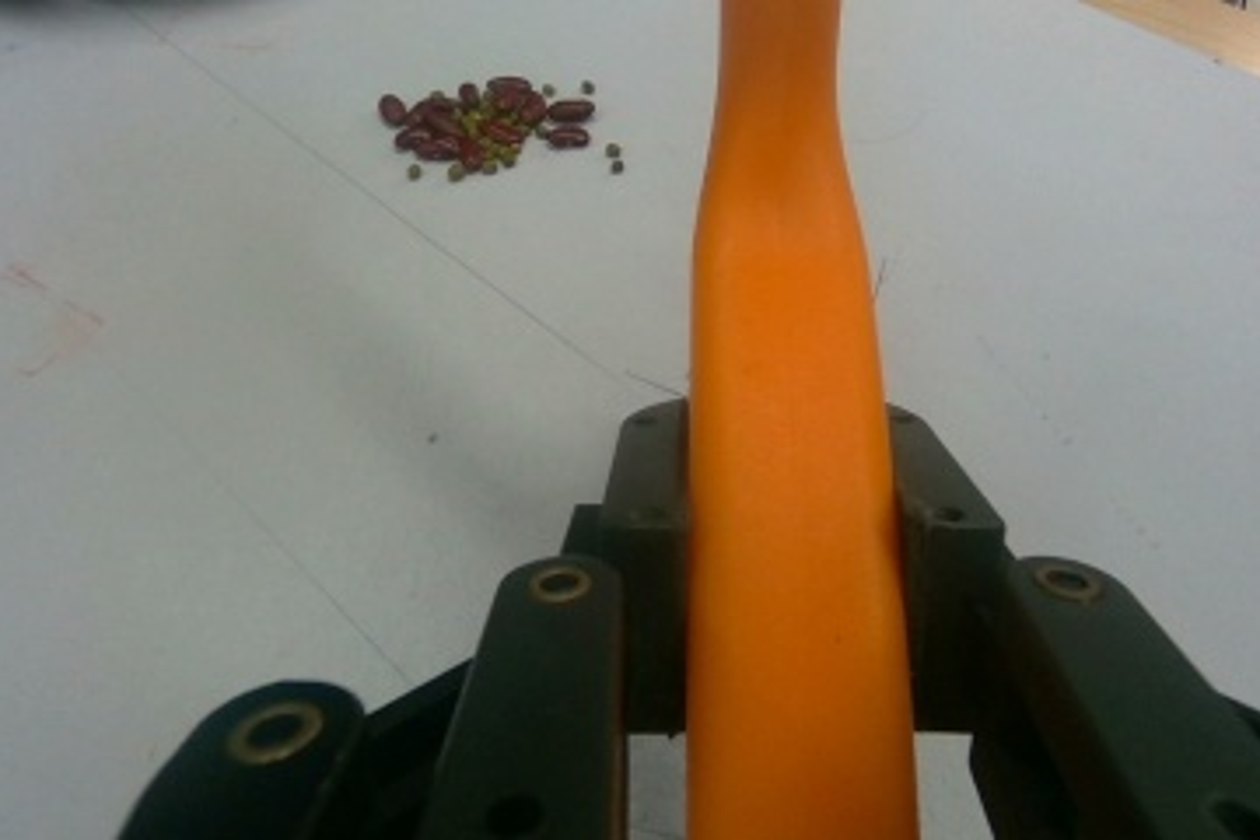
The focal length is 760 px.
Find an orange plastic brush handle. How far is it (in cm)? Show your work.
Location: (799, 439)
Edges: (691, 424), (887, 417)
Size in the image = √((887 − 691)² + (424 − 417)²) = 196 px
Physical size ≈ 2.3 cm
Distance from the camera = focal length × physical size ÷ size in the image = 760 × 2.3 ÷ 196 = 8.9 cm
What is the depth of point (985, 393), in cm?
22.3
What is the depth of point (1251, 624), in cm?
18.9
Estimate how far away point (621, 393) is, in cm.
21.6
